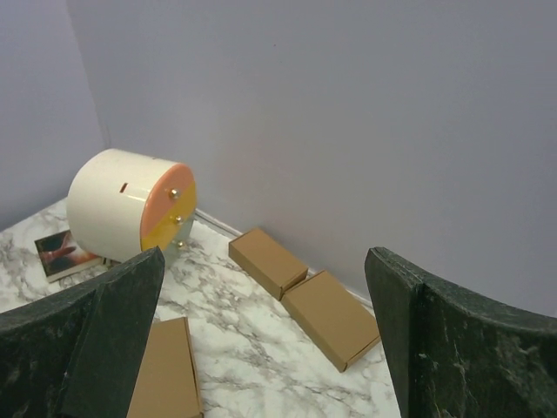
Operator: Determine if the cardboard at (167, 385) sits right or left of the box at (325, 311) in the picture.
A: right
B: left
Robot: B
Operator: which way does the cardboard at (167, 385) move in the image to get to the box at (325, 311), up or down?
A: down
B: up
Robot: B
